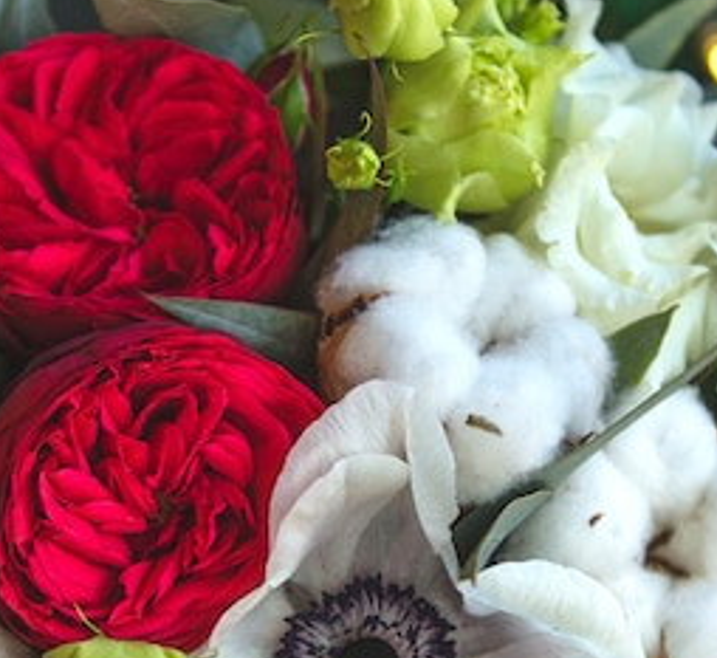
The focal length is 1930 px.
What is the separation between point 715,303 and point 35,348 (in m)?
0.19

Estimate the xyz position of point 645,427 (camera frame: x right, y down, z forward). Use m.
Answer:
(0.07, 0.03, 0.50)

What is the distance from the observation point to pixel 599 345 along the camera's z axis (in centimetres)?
50

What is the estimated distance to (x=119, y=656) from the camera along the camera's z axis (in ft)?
1.54

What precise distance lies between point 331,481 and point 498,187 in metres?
0.11

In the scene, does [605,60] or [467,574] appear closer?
[467,574]

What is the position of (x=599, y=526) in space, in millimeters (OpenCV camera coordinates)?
(61, 50, 484)

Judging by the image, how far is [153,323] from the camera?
1.67ft

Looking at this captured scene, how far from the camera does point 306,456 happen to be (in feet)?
1.56

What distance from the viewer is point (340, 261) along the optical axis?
1.68ft

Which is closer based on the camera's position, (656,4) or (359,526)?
(359,526)

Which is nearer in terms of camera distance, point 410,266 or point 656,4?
point 410,266

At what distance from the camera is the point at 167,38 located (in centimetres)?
56

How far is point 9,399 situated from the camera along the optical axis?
1.64 feet

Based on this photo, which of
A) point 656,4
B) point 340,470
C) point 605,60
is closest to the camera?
point 340,470

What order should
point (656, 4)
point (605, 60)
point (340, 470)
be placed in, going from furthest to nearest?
point (656, 4)
point (605, 60)
point (340, 470)

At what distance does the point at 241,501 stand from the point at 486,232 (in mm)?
112

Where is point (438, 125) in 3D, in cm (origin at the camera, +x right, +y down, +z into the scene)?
(2, -5, 51)

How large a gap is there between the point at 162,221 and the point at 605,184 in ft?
0.40

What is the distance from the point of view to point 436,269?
0.50 meters

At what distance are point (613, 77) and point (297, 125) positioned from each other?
0.09 m

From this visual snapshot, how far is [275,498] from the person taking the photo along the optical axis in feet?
1.56

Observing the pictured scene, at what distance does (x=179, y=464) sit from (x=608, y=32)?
0.31 metres
